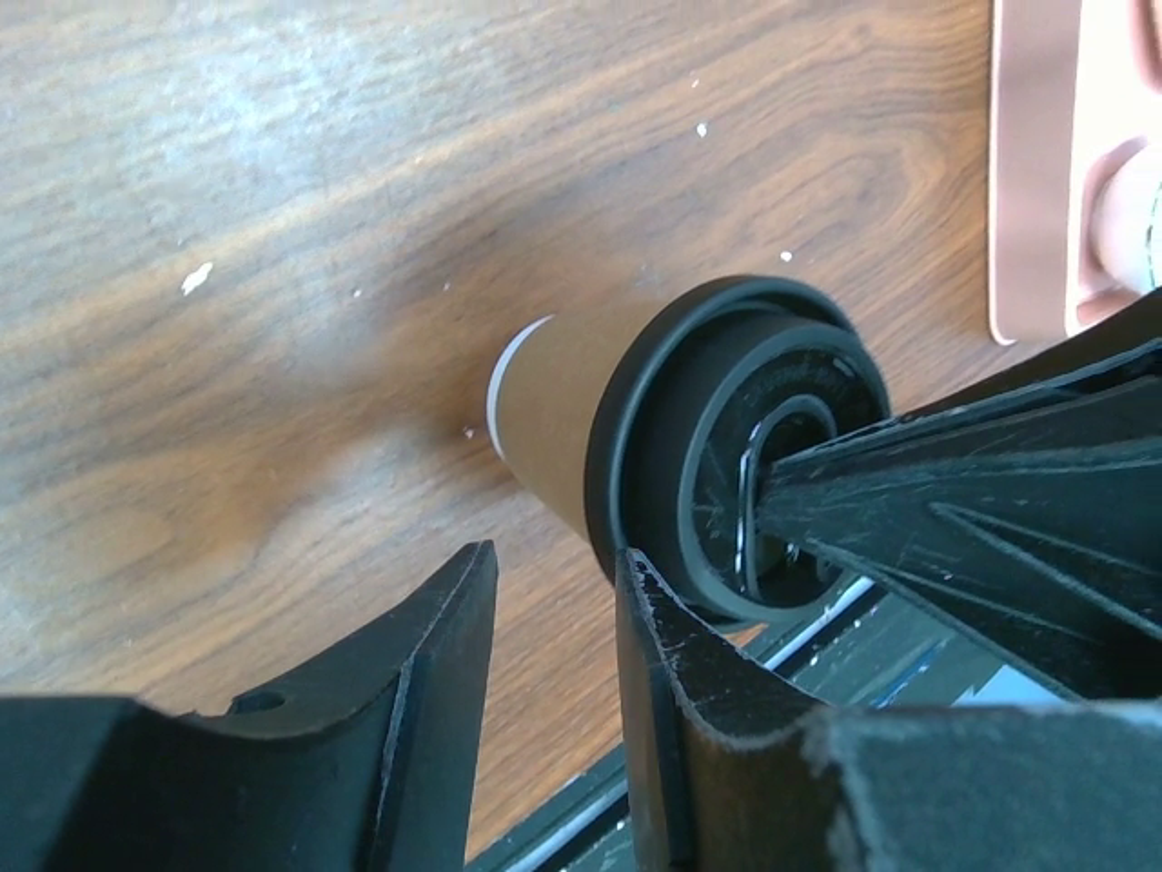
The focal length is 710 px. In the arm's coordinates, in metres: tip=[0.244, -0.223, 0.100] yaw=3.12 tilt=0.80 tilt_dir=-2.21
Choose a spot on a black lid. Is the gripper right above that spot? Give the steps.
Black lid: at (748, 373)
Where the gripper would land: (417, 467)
Offset right in the picture: about 0.038 m
Offset up in the picture: about 0.039 m
Picture right, in the arm's axes = (cos(yaw), sin(yaw)) = (cos(3.12), sin(3.12)) = (-1.000, 0.022)
Picture up, in the arm's axes = (-sin(yaw), cos(yaw)) = (-0.022, -1.000)
Move = offset right * picture right + offset up * picture up = 0.038 * (-1.000, 0.022) + 0.039 * (-0.022, -1.000) = (-0.039, -0.038) m
New position = tip + move = (0.244, -0.223) + (-0.039, -0.038) = (0.205, -0.261) m
Distance to move = sqrt((-0.039)^2 + (-0.038)^2) = 0.054 m
Lined up (within 0.02 m)? 0.054 >= 0.02, so no
